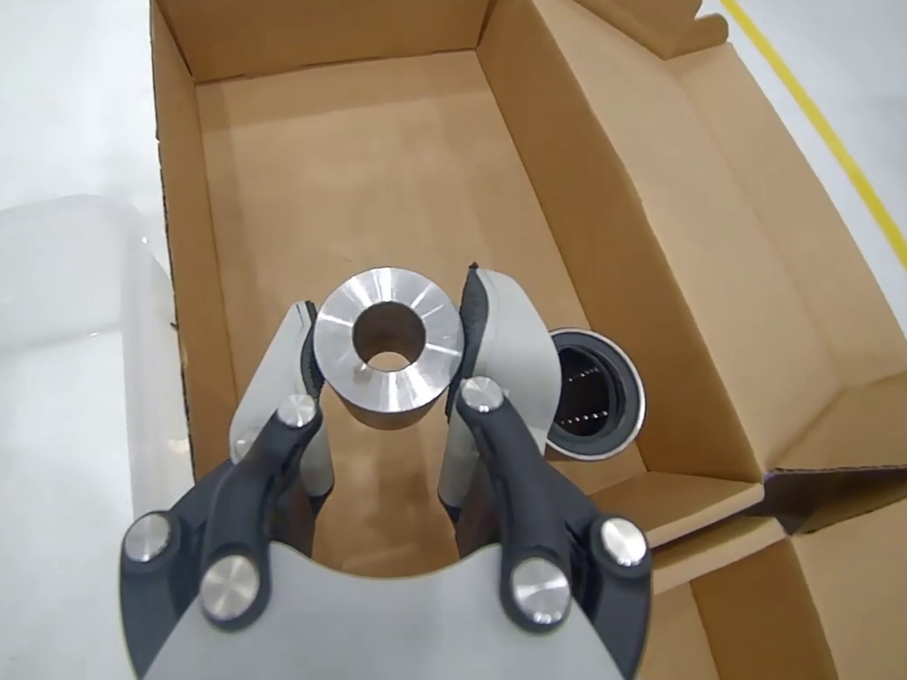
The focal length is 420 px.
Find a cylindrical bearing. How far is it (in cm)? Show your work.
Position in the image: (424, 319)
Edges: (335, 290), (440, 395)
Size in the image = √((440 - 335)² + (395 - 290)²) = 148 px
True size ≈ 3.9 cm
Depth = focal length × true size / size in the image = 420 × 3.9 / 148 = 11.1 cm
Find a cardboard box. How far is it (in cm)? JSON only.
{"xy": [551, 121], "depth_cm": 24.2}
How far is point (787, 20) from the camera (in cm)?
153.0
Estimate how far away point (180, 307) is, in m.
0.162
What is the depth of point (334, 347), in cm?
10.7
